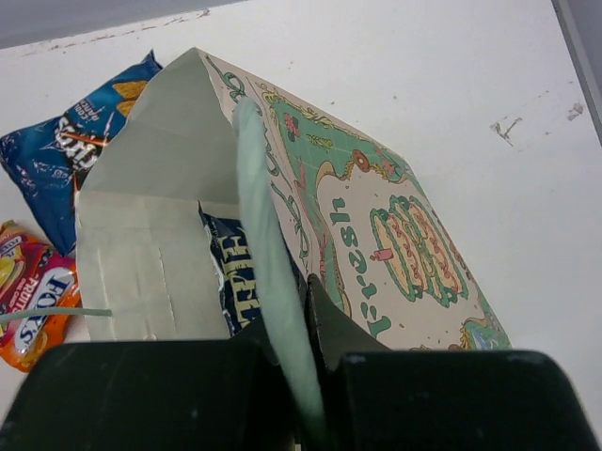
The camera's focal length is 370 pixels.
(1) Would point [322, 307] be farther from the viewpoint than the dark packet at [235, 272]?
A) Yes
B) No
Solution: B
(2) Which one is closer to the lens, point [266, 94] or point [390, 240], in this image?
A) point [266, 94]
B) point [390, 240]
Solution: A
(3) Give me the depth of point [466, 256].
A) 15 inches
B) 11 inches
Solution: A
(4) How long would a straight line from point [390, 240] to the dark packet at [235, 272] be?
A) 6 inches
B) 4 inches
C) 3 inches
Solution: B
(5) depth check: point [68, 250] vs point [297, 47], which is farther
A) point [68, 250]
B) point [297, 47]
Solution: B
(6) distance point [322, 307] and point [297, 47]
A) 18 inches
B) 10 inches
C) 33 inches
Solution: A
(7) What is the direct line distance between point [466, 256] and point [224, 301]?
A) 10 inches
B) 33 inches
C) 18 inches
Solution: A
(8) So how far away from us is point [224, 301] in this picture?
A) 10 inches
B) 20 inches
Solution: A
